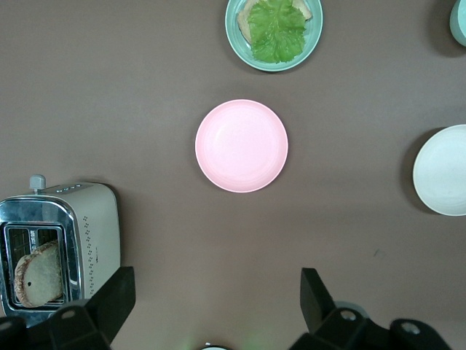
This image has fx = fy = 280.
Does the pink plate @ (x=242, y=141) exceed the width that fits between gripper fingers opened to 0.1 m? Yes.
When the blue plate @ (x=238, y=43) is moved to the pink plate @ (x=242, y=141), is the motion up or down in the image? Down.
